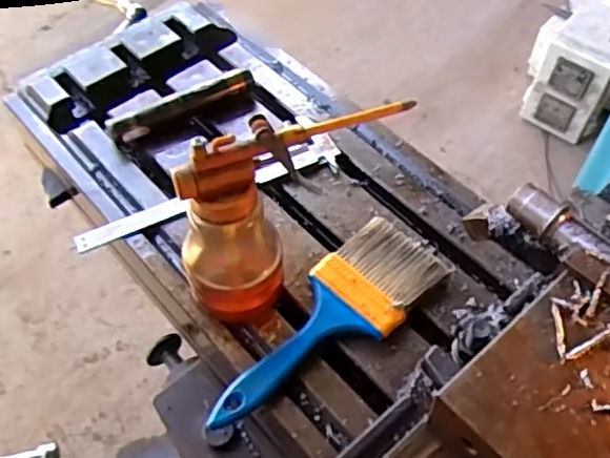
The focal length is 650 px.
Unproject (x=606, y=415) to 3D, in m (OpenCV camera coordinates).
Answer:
(0.147, 0.091, 0.316)

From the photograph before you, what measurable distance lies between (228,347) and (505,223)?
0.677 feet

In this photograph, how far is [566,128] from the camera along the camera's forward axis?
1.77 metres

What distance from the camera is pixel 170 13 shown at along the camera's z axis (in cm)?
68.6

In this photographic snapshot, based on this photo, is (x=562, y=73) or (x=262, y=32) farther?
(x=262, y=32)

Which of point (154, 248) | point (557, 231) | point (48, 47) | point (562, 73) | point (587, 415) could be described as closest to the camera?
point (587, 415)

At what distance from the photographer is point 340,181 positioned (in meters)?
0.55

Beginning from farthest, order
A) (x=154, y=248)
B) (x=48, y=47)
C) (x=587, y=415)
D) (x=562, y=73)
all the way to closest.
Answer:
(x=48, y=47) → (x=562, y=73) → (x=154, y=248) → (x=587, y=415)

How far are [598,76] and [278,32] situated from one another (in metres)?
0.95

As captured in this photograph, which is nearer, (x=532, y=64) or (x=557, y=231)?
(x=557, y=231)

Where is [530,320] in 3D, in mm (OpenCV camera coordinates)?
(121, 49, 348)

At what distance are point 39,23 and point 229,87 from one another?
1.68m

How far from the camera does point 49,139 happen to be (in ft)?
1.88

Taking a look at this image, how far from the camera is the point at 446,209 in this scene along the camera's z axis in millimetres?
528

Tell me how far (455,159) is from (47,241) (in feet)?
3.50

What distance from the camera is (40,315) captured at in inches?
57.39

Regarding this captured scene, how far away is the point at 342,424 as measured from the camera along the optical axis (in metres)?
0.42

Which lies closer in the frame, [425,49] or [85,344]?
[85,344]

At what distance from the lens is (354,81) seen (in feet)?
6.28

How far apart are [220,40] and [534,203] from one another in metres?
0.40

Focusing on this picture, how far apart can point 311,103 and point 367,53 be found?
1444 mm

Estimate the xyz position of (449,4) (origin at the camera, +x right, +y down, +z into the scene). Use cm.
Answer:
(46.5, -72.1, 208.5)

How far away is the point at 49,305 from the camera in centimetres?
147.4
